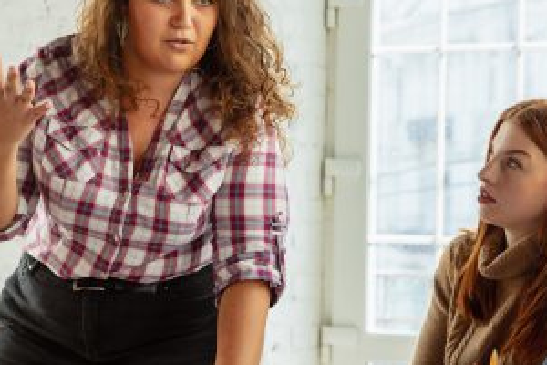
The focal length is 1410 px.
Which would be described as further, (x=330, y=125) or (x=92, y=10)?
(x=330, y=125)

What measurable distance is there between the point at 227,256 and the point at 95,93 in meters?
0.39

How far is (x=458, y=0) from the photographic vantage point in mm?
4431

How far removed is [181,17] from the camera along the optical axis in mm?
2506

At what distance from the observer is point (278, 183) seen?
2576 millimetres

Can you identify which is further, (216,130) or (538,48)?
(538,48)

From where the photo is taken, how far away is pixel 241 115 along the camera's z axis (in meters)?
2.59

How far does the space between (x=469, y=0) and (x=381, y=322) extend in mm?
1043

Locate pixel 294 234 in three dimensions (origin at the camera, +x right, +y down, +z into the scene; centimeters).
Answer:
(6, 16, 429)

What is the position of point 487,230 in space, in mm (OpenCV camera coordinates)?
(412, 94, 2738)

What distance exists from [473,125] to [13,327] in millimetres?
2172

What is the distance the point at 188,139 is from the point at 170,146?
40 mm

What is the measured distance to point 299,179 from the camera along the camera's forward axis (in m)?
4.32

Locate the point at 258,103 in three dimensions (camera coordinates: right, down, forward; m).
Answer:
(-0.03, -0.14, 2.58)

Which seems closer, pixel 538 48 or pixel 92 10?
pixel 92 10

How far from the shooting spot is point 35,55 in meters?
2.67

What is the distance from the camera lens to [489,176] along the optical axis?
2.62m

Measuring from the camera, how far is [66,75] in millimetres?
2651

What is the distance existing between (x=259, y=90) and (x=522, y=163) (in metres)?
0.50

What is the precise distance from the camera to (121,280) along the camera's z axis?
2532mm

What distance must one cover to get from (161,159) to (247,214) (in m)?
0.19
